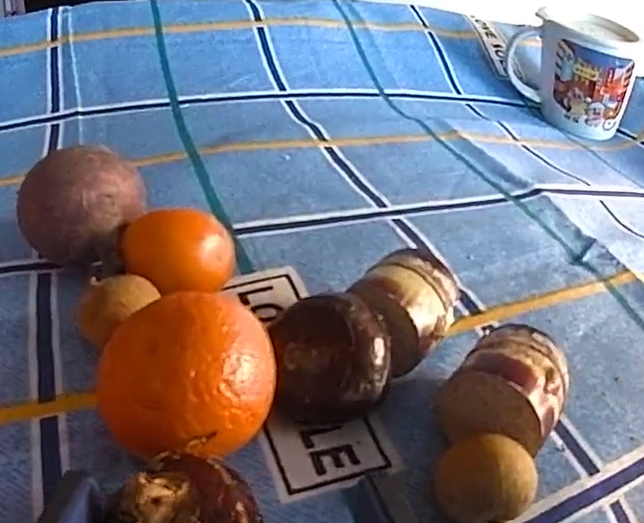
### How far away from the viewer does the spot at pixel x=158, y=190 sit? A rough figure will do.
10 inches

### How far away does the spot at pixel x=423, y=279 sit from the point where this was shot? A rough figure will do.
7 inches

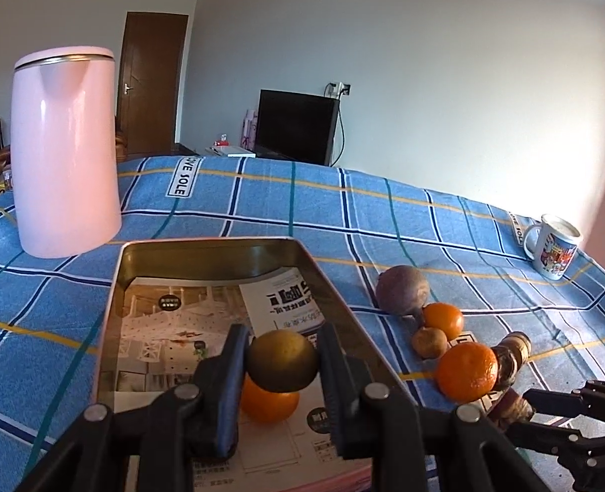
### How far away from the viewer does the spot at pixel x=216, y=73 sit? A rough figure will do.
113 inches

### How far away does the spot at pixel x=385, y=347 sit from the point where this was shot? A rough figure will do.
9 inches

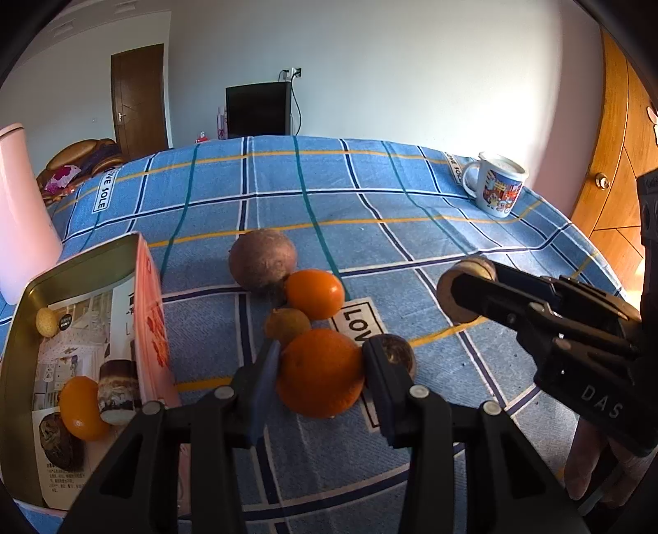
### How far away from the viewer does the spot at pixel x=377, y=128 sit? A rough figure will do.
45 inches

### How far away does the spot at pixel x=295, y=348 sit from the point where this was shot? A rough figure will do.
5 inches

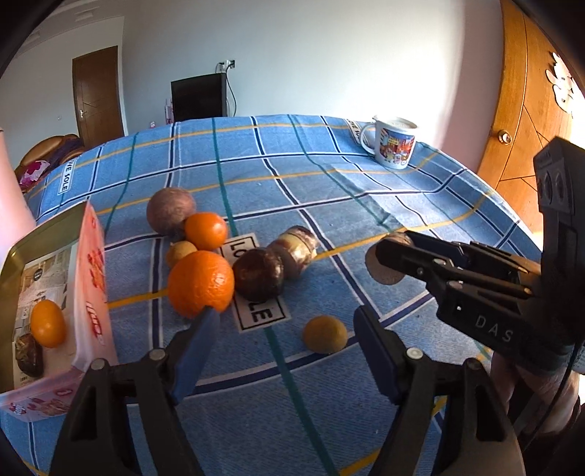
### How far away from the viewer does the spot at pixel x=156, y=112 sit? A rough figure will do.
82 inches

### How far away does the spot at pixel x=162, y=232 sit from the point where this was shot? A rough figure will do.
7 inches

